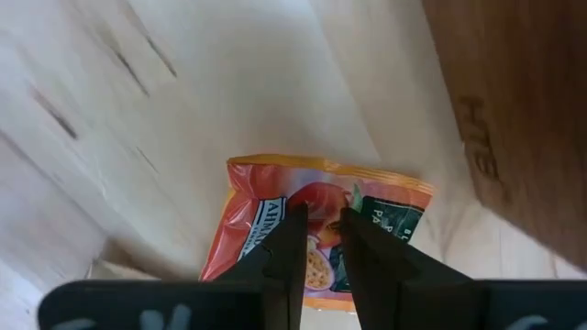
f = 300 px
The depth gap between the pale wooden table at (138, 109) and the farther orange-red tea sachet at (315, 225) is two centimetres.
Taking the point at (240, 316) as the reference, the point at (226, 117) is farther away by five centimetres.
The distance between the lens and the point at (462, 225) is eleven centimetres.
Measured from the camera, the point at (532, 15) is six centimetres away.
